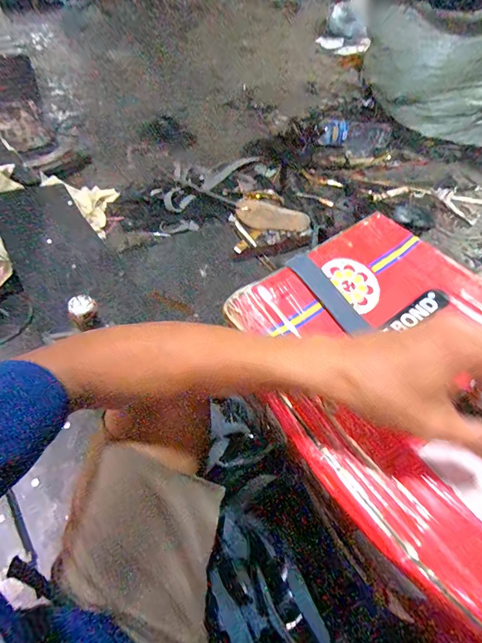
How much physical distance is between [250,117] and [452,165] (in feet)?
2.498

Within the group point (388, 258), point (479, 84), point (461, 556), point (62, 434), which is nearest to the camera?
point (461, 556)

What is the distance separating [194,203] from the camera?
3.618 feet

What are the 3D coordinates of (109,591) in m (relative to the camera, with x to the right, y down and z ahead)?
(-0.143, 0.295, 0.394)

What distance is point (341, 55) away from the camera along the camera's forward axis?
2.007 m

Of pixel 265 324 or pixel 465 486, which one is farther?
pixel 265 324

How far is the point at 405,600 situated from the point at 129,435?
447 millimetres

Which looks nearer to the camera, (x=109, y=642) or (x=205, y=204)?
(x=109, y=642)

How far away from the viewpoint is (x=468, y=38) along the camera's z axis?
1.363m

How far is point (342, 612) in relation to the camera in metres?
0.524

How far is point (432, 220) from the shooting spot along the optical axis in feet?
3.751

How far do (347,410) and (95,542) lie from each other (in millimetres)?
311

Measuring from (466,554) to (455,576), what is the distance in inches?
0.68

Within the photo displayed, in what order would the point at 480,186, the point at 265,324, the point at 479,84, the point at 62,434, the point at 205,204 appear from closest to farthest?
1. the point at 265,324
2. the point at 62,434
3. the point at 205,204
4. the point at 480,186
5. the point at 479,84

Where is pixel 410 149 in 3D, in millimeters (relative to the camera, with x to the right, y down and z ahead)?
(659, -667, 1392)

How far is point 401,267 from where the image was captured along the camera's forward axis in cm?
39.2

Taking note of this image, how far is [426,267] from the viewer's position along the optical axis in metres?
0.385

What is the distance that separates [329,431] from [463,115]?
5.402 feet

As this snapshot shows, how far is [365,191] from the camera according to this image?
47.49 inches

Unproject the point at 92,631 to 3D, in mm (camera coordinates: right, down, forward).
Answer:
(-157, 327, 380)

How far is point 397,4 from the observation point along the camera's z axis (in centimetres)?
136.2

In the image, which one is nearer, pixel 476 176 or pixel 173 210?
pixel 173 210

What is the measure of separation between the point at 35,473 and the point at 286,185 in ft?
3.670
